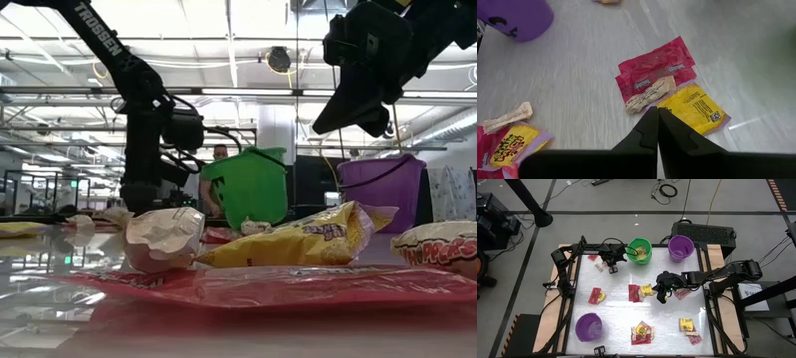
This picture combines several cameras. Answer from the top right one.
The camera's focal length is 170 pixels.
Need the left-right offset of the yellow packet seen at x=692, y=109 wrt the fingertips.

Should be 54mm right.

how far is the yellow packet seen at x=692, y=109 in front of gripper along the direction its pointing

The yellow packet seen at x=692, y=109 is 100mm ahead.

